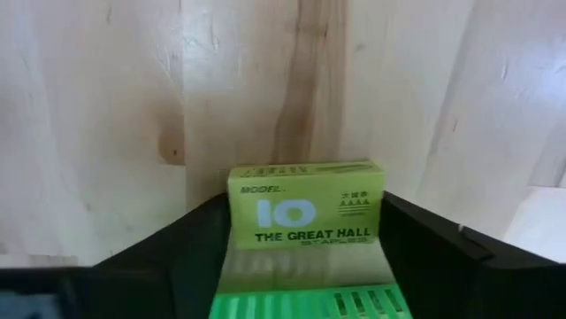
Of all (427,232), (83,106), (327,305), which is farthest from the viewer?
(327,305)

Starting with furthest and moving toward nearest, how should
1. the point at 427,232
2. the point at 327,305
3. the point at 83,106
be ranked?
the point at 327,305, the point at 83,106, the point at 427,232

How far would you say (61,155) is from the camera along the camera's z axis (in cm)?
9.9

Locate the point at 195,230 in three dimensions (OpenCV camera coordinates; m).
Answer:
(-0.022, 0.019, 0.073)

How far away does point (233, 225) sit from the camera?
95 mm

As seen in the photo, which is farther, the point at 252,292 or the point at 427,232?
the point at 252,292

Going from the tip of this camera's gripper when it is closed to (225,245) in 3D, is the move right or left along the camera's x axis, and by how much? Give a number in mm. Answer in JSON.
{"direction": "left", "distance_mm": 30}

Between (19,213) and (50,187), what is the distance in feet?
0.056

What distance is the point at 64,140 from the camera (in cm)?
9.7

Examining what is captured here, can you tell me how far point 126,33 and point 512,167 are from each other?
0.146m

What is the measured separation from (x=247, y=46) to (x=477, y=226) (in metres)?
0.117

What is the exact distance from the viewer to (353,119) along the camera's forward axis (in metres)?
0.101

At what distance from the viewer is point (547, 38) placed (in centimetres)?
9.6

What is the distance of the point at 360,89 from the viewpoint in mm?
98

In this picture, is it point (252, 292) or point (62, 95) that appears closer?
point (62, 95)

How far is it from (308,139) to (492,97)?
0.067 meters

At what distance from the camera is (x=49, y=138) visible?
97mm

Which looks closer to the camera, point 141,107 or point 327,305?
point 141,107

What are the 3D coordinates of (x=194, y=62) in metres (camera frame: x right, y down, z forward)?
(-0.028, -0.030, 0.092)

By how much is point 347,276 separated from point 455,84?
0.287 feet

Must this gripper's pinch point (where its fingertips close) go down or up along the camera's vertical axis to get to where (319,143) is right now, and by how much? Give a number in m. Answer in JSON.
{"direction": "up", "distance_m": 0.023}

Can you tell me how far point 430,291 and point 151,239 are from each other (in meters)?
0.071

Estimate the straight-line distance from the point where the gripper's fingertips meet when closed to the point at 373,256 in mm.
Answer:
39

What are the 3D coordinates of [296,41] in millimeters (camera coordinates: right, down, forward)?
(5, -37, 92)

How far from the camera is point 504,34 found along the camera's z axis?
0.094 meters

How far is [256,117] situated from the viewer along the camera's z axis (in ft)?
0.325

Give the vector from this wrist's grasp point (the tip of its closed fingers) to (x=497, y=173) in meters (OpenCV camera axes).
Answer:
(0.074, -0.012, 0.003)
